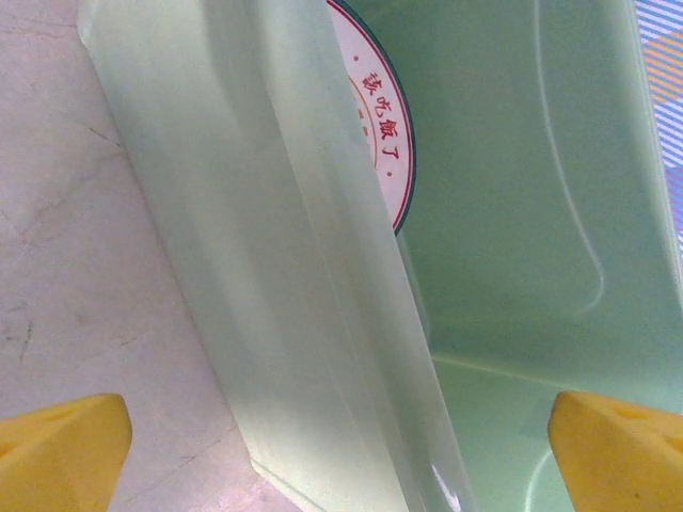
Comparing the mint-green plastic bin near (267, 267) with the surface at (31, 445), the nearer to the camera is the surface at (31, 445).
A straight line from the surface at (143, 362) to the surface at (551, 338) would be 28 cm long.
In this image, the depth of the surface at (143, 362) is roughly 23 cm.
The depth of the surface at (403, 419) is 9 cm.
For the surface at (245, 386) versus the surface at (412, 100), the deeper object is the surface at (412, 100).
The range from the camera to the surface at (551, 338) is 31 cm.
